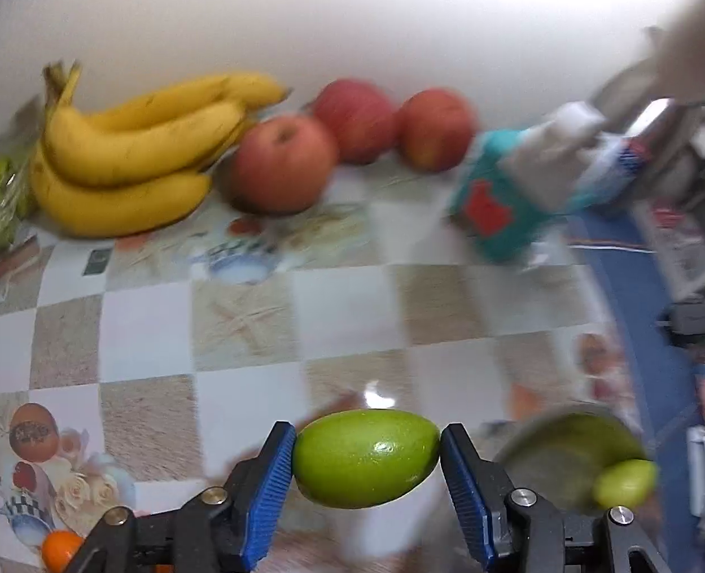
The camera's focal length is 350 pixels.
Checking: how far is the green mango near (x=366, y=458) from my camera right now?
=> Approximately 10.1 cm.
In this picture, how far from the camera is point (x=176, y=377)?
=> Approximately 18.2 cm.
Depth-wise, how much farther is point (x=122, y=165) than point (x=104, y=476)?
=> Approximately 4.2 cm.
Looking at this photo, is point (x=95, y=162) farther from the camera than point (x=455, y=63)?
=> No.
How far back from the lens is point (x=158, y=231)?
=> Approximately 22.6 cm.
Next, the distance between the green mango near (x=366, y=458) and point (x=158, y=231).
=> Approximately 21.7 cm.
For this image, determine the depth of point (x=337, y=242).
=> Approximately 24.9 cm.
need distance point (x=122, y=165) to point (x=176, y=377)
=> Approximately 14.5 cm.
